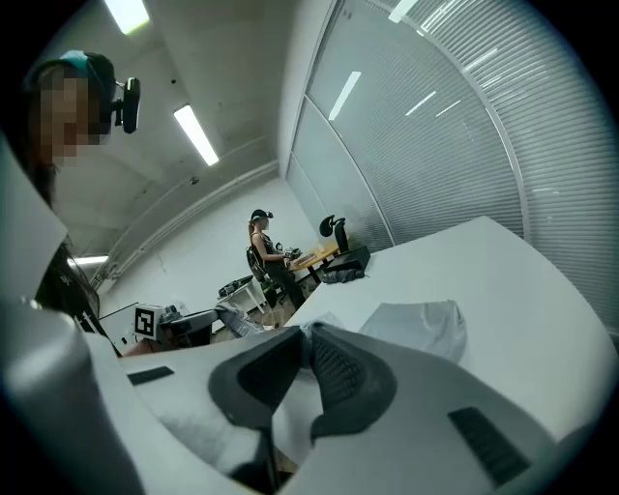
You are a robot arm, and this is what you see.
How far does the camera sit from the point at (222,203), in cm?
289.8
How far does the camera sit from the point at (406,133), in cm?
66.8
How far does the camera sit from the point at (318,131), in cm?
133.8
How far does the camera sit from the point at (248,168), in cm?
295.3
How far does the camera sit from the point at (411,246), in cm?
69.3
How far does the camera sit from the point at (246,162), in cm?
291.5
